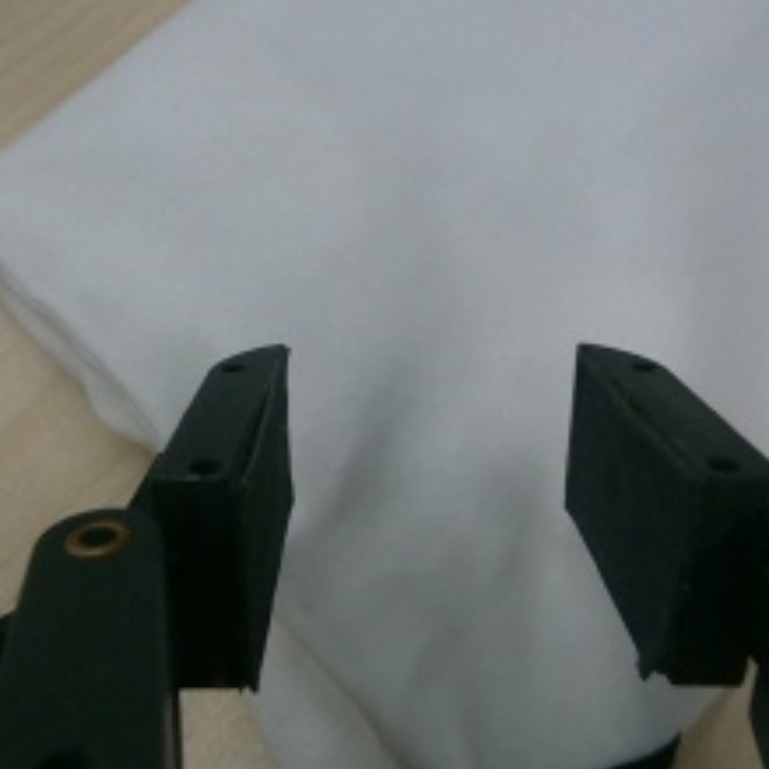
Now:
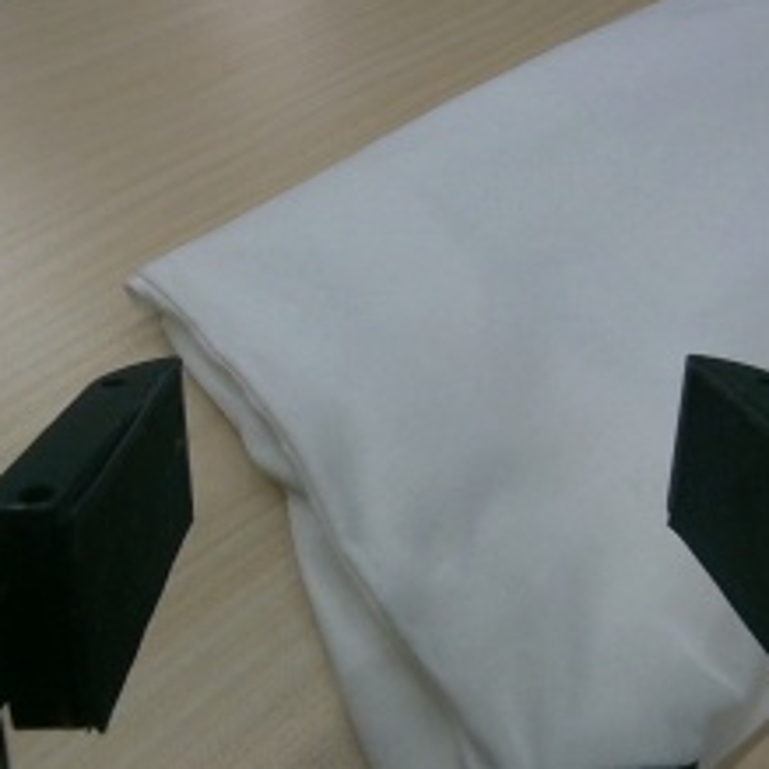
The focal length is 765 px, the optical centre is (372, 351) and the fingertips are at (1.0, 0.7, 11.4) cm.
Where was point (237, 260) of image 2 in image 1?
[50, 172]
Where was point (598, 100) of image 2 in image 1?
out of view
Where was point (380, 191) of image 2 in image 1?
[219, 51]
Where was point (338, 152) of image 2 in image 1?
[174, 9]
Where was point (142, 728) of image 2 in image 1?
out of view
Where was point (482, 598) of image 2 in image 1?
[396, 557]
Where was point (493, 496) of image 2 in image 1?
[396, 423]
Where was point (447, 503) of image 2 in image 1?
[341, 442]
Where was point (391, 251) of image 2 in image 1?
[238, 127]
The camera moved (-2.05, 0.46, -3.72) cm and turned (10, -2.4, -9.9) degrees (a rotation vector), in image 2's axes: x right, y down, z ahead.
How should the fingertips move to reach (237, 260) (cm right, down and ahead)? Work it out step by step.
In image 1: (50, 172)
Lens distortion: small
Corrected for the turn = (50, 172) rotated by (-10, 2.4, 9.9) degrees = (119, 263)
Shift in x = 119 - 237 = -118 px
Pixels from centre = 119 - 372 = -253 px
Depth = (focal length · move right - pixels from centre · move ahead) / shift = (765 · (-2.05) - (-253) · (-3.72)) / (-118) = (-1568.25 - 941.16) / (-118) = -2509.41 / (-118) = 21.3 cm
Right of the camera = (x - centre x) · depth / focal length = (237 - 372) · 21.3 / 765 = -3.8 cm
Down from the camera = (y - centre y) · depth / focal length = (260 - 351) · 21.3 / 765 = -2.5 cm
Offset = (right, down, depth) - fingertips = (-3.8, -2.5, 21.3) - (1.0, 0.7, 11.4) = (-4.8, -3.2, 9.9) cm
Would the fingertips close on that exact spot? no
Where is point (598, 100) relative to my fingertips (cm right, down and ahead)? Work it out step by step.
In image 1: out of view, so can't triangulate
Depth by eye ≈ 25.4 cm
Right of the camera = (x - centre x) · depth / focal length = (598 - 372) · 25.4 / 765 = 7.5 cm
Down from the camera = (y - centre y) · depth / focal length = (100 - 351) · 25.4 / 765 = -8.3 cm
Offset = (right, down, depth) - fingertips = (7.5, -8.3, 25.4) - (1.0, 0.7, 11.4) = (6.5, -9.0, 14.0) cm
Would the fingertips close on that exact spot? no
